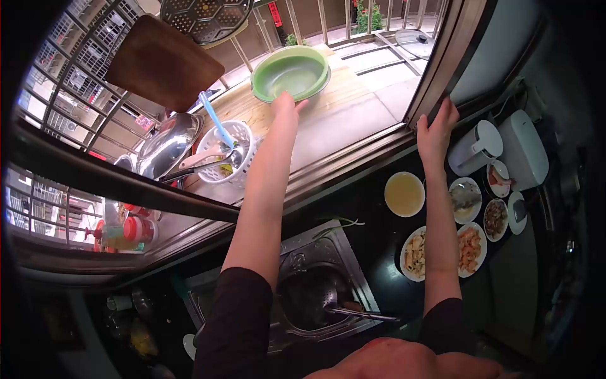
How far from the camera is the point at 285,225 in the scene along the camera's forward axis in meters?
0.687

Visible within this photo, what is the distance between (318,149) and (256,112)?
10.90 inches

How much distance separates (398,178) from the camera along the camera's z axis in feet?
1.743

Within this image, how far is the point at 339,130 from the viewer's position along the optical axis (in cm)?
53.2

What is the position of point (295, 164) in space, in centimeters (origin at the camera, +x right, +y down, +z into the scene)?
(-2.4, -6.4, 53.2)

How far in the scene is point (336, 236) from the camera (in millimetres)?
650

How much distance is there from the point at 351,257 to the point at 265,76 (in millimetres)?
671

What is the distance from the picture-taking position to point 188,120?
608 millimetres

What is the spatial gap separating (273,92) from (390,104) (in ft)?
1.276

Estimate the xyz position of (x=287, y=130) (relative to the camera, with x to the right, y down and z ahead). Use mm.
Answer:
(-34, -113, 367)

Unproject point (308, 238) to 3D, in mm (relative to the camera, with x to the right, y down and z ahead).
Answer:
(13, 175, 666)

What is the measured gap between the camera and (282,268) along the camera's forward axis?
661 mm

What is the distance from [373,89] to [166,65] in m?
0.713

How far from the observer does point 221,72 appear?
1.809ft

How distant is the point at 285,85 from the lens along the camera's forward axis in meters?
0.576

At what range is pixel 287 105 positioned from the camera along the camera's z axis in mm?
403
